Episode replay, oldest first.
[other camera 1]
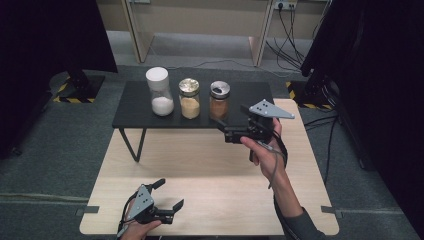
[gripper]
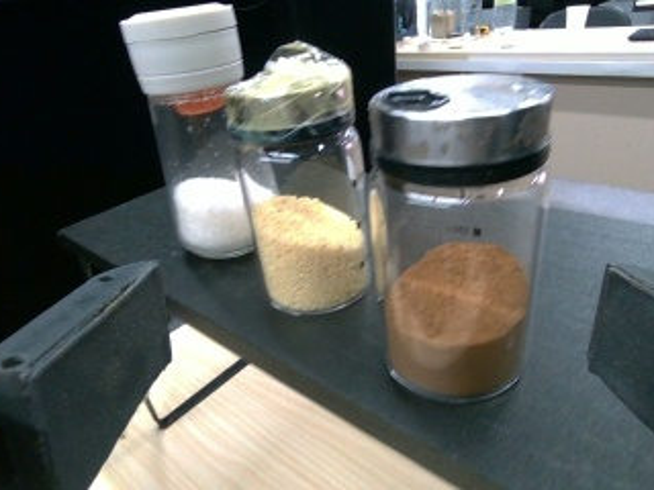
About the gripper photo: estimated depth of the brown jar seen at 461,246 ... 5.3 inches
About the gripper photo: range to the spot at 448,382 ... 6.3 inches
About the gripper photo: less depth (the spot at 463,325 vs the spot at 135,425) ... The spot at 463,325
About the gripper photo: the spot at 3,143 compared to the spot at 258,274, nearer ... The spot at 258,274
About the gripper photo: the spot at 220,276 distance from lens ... 10.4 inches
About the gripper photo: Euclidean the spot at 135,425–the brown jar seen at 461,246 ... 17.1 inches
